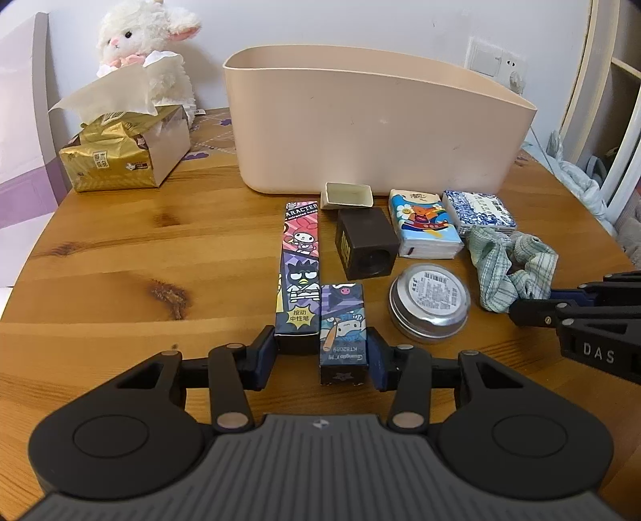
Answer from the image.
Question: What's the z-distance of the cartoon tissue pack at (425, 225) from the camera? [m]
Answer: 0.215 m

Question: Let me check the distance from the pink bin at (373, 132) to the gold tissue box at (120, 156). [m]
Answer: 0.244 m

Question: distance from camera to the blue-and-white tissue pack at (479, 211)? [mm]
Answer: 236 mm

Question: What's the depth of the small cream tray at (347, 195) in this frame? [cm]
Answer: 20.2 cm

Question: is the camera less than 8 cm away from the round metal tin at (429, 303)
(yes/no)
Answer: no

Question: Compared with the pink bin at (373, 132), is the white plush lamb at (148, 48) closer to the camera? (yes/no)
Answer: no

